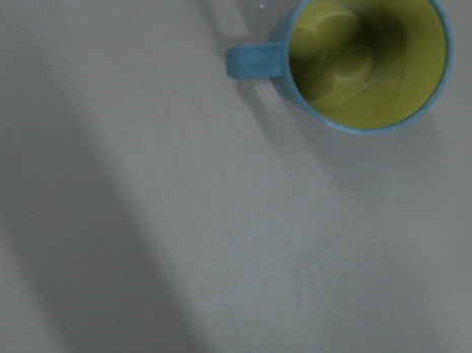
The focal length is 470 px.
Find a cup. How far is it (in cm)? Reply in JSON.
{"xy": [361, 55], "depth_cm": 32.6}
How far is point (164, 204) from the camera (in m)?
0.339
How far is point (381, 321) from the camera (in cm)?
34.5
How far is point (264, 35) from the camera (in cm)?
32.7
